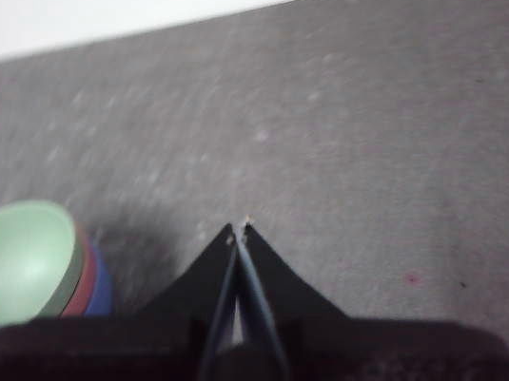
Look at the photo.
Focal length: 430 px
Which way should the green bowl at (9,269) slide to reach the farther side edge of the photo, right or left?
right

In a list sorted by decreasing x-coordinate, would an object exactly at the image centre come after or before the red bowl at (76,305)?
before

